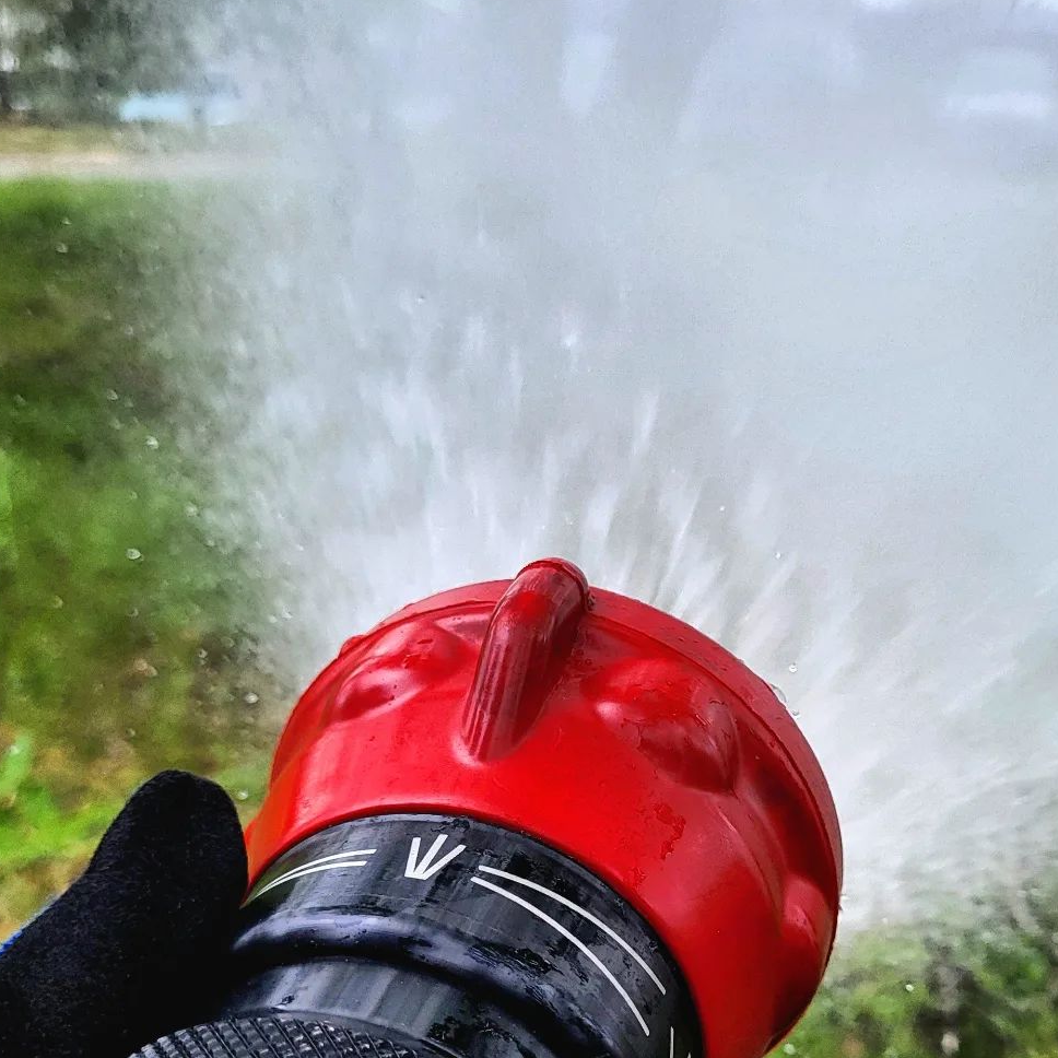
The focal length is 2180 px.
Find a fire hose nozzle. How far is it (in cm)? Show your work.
Location: (594, 780)
Edge pixels: (348, 644), (834, 913)
Apparent span = sqrt((834 - 348)^2 + (913 - 644)^2) = 555 px
True span: about 8.9 cm
Depth = focal length * true span / apparent span = 2180 * 8.9 / 555 = 35.0 cm
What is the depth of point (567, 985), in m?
0.31
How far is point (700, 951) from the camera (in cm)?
33.7
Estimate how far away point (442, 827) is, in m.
0.32
